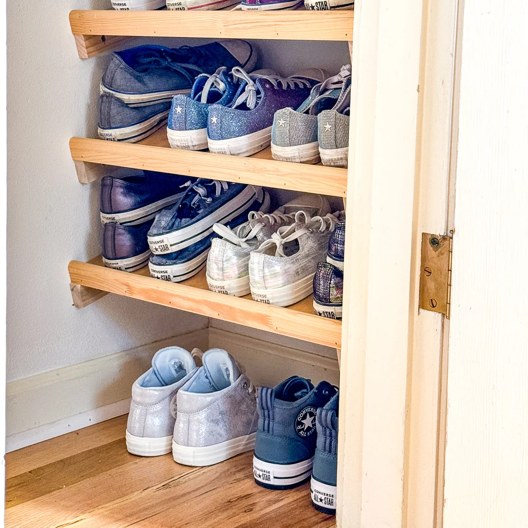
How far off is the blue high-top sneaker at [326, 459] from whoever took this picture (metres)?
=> approximately 1.790 m
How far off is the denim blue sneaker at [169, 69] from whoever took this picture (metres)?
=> approximately 2.056 m
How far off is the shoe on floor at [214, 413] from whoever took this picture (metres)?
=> approximately 1.934 m
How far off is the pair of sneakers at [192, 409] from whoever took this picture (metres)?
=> approximately 1.925 m
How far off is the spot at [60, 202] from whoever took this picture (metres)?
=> approximately 2.061 m
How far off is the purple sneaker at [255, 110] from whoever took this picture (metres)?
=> approximately 1.896 m
